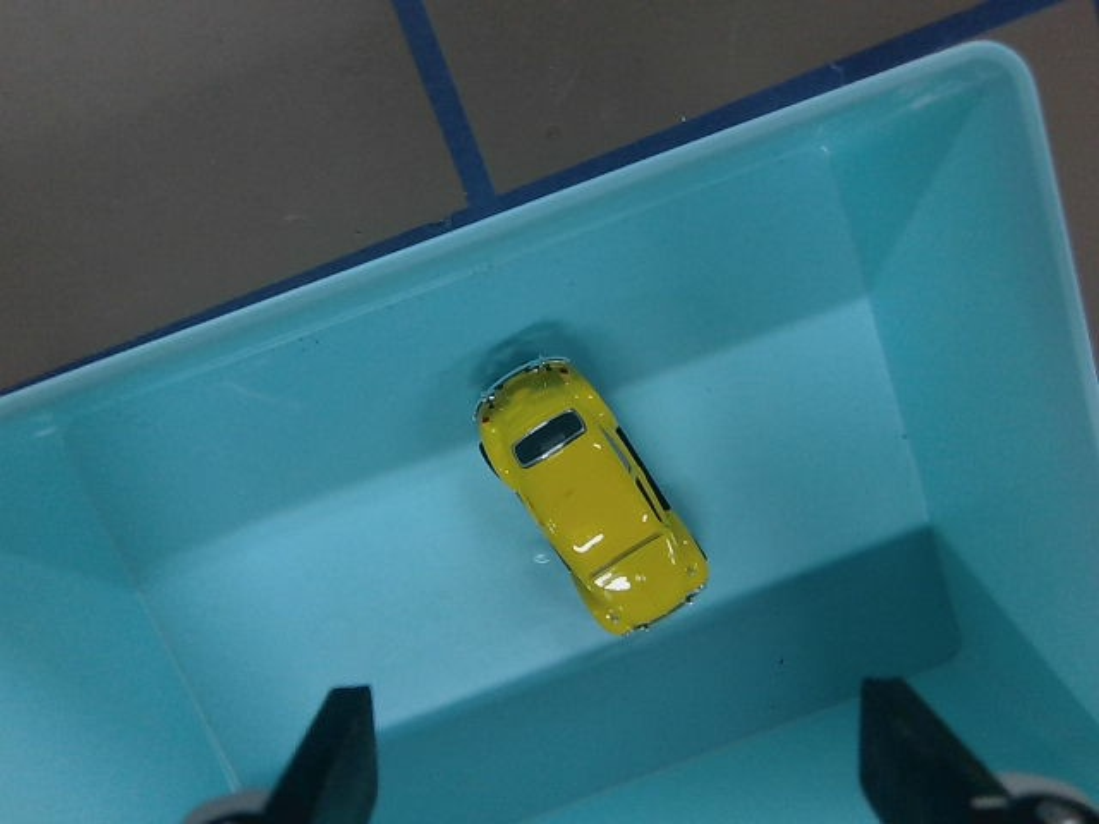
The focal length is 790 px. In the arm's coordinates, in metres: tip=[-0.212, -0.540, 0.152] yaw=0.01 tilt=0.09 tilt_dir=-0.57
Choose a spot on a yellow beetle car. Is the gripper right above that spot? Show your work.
Yellow beetle car: pixel (555, 445)
Spot straight below the gripper: (563, 532)
Gap right in the image ≈ -0.003 m
Gap up in the image ≈ 0.031 m
Image right, in the arm's axes = (cos(yaw), sin(yaw)) = (cos(0.01), sin(0.01)) = (1.000, 0.010)
Image up, in the arm's axes = (-sin(yaw), cos(yaw)) = (-0.010, 1.000)
Move = gap right × image right + gap up × image up = -0.003 × (1.000, 0.010) + 0.031 × (-0.010, 1.000) = (-0.003, 0.031) m
Target = tip + move = (-0.212, -0.540) + (-0.003, 0.031) = (-0.215, -0.509) m
Distance to move = √((-0.003)² + 0.031²) = 0.031 m
Lined up (within 0.02 m)? 0.031 ≥ 0.02, so no
